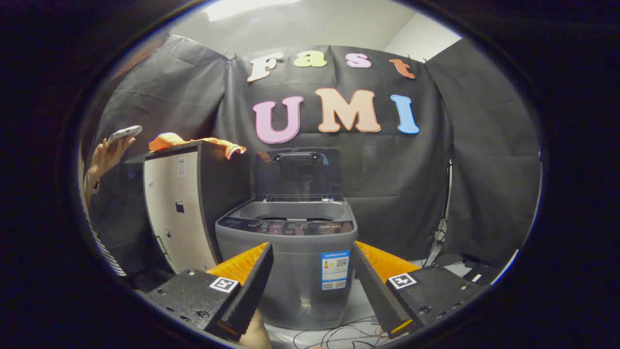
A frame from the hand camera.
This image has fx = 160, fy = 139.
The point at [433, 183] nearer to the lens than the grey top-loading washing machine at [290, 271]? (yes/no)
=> no
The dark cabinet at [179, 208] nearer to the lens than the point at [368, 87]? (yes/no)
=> yes
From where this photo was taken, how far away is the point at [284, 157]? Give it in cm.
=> 62.9cm
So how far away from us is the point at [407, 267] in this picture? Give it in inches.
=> 3.3in
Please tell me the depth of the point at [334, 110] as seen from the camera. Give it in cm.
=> 75.6cm
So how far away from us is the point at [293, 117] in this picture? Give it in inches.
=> 30.6in
